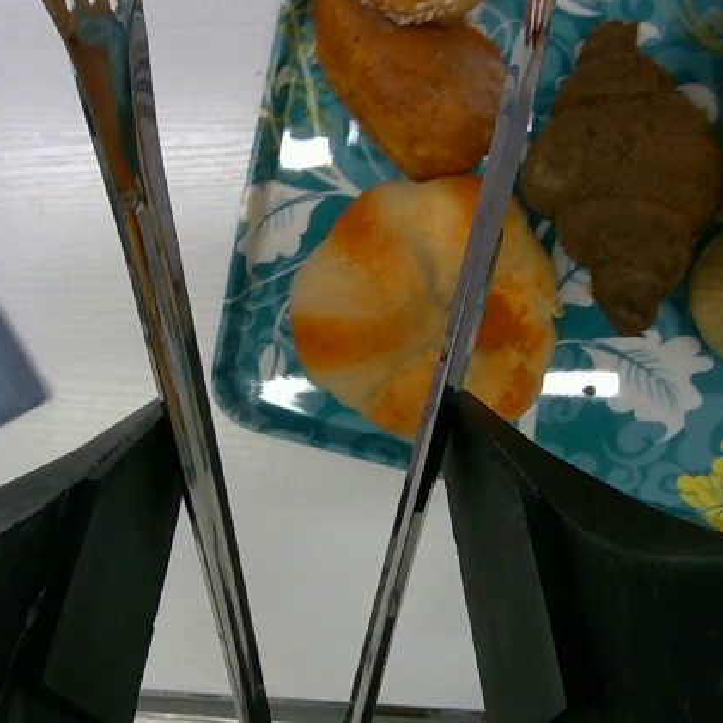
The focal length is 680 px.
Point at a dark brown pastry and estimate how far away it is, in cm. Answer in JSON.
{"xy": [622, 164], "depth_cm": 23.3}
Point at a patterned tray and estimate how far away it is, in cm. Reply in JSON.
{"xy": [718, 443], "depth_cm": 29.4}
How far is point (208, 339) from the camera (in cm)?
31.2
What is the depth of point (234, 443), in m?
0.32
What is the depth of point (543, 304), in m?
0.27
